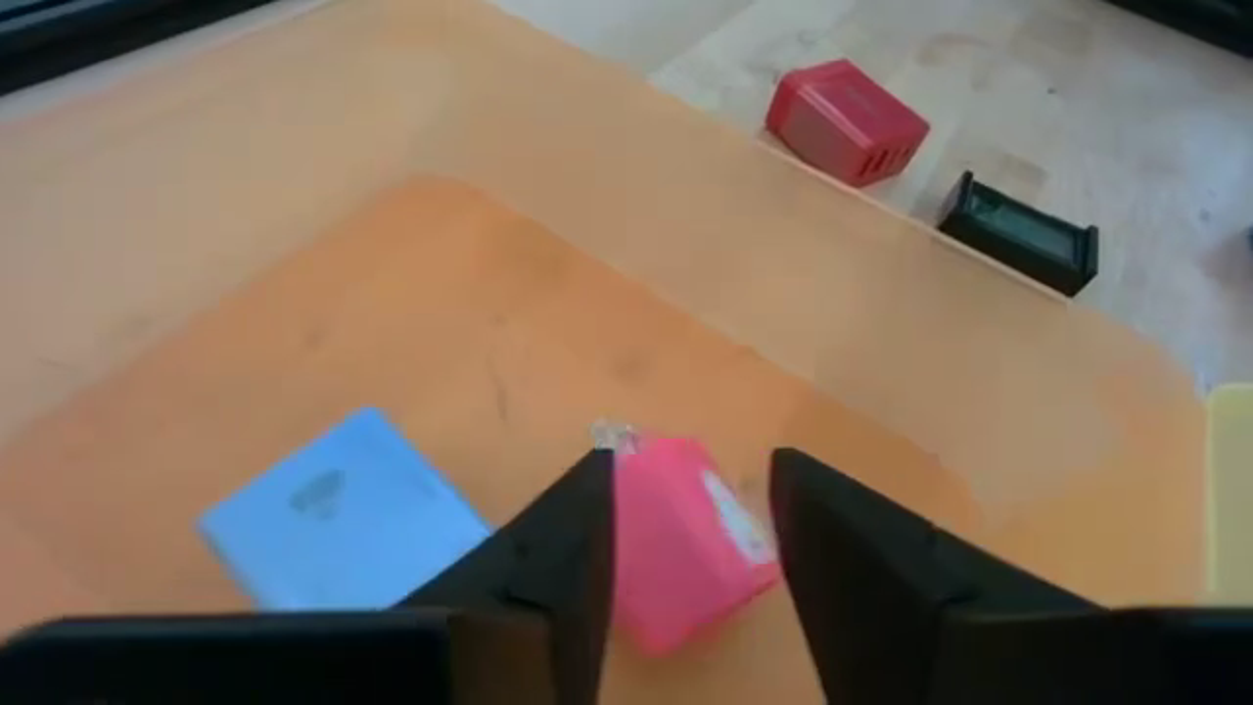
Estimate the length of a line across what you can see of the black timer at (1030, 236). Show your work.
Real span ≈ 6.6 cm
Opposite edges: (947, 194), (1097, 270)
Span in pixels = sqrt((1097 - 947)^2 + (270 - 194)^2) = 168 px
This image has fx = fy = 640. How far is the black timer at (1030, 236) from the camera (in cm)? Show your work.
Depth = focal length * real span / span in pixels = 640 * 6.6 / 168 = 25.1 cm
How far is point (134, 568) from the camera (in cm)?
15.0
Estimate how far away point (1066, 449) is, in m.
0.175
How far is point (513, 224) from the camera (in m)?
0.238
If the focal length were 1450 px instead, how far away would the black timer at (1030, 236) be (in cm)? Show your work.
Depth = focal length * real span / span in pixels = 1450 * 6.6 / 168 = 57.0 cm
